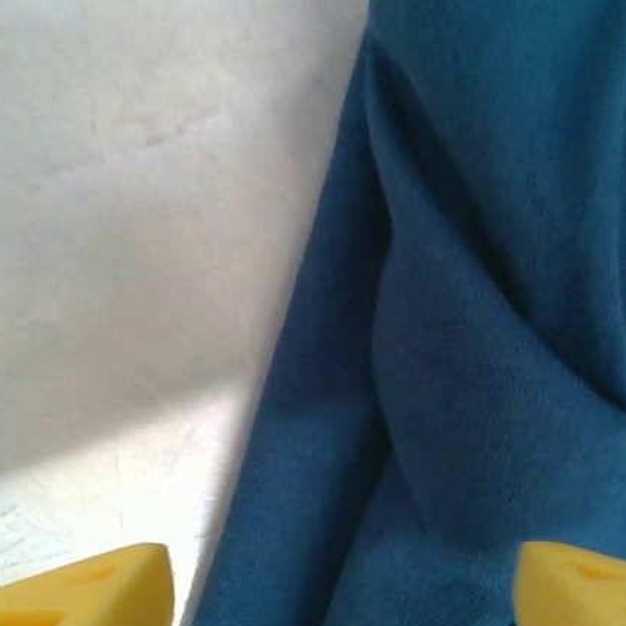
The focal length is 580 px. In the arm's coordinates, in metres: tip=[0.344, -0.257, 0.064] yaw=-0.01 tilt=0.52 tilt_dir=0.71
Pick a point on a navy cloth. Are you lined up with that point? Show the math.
Navy cloth: pixel (552, 329)
Spot straight below the gripper: (276, 498)
Offset right in the image ≈ 0.047 m
Offset up in the image ≈ 0.036 m
Image right, in the arm's axes = (cos(yaw), sin(yaw)) = (cos(-0.01), sin(-0.01)) = (1.000, -0.010)
Image up, in the arm's axes = (-sin(yaw), cos(yaw)) = (0.010, 1.000)
Move = offset right × image right + offset up × image up = 0.047 × (1.000, -0.010) + 0.036 × (0.010, 1.000) = (0.047, 0.036) m
Target = tip + move = (0.344, -0.257) + (0.047, 0.036) = (0.391, -0.221) m
Distance to move = √(0.047² + 0.036²) = 0.059 m
Lined up (within 0.02 m)? 0.059 ≥ 0.02, so no
